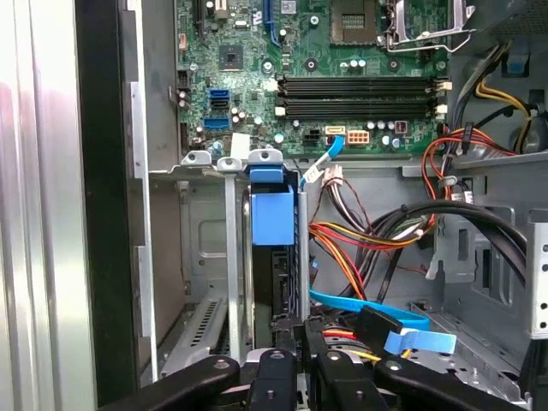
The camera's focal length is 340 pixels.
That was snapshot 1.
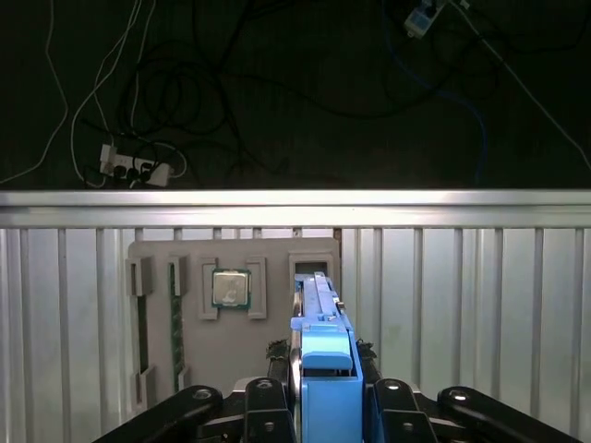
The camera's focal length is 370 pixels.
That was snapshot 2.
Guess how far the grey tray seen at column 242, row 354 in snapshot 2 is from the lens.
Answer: The depth is 35.9 centimeters.
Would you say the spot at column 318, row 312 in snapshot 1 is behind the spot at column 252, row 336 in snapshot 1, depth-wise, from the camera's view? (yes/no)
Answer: Yes
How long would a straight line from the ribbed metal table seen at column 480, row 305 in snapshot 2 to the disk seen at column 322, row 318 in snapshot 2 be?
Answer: They're about 27.1 centimeters apart.
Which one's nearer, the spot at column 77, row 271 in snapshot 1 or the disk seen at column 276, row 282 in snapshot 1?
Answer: The disk seen at column 276, row 282 in snapshot 1 is closer.
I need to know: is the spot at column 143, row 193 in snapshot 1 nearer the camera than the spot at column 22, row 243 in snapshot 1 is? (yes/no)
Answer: Yes
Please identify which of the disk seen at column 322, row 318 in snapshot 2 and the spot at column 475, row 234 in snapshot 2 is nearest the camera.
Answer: The disk seen at column 322, row 318 in snapshot 2, I think.
